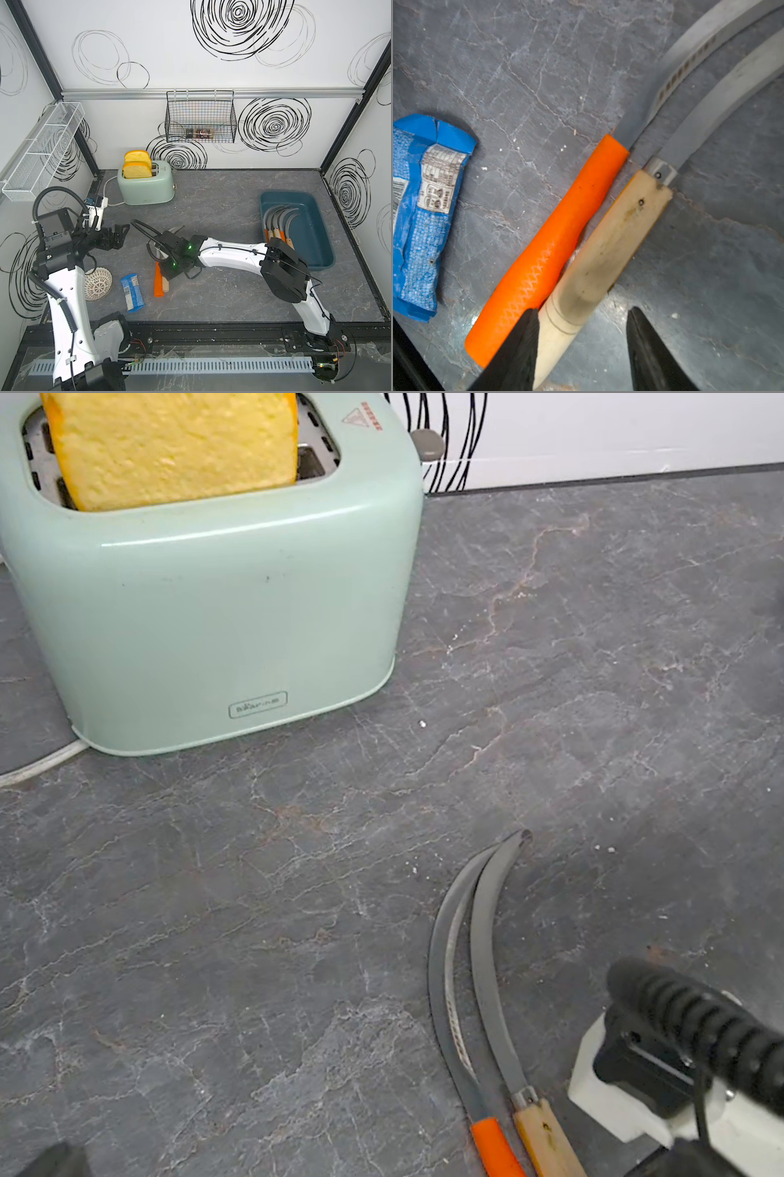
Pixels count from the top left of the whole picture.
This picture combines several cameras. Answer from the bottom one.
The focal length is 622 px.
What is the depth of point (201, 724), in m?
0.39
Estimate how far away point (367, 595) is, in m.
0.36
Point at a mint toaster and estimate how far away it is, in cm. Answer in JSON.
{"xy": [204, 615], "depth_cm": 32.5}
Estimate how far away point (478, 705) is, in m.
0.47
